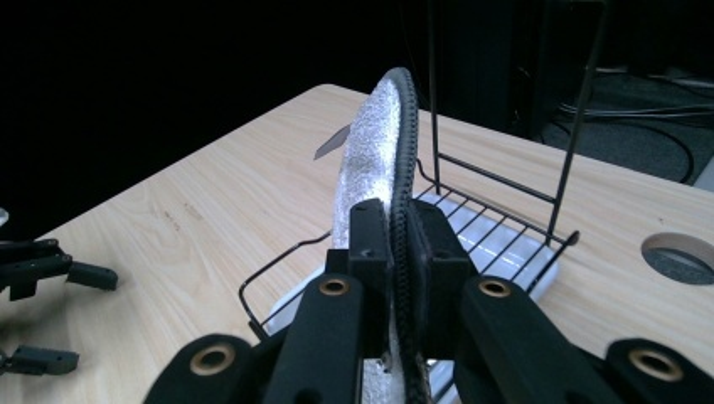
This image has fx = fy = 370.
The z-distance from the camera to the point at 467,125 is 446 mm.
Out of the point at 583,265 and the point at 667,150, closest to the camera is the point at 583,265.
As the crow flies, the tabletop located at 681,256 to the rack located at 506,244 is 139 mm.
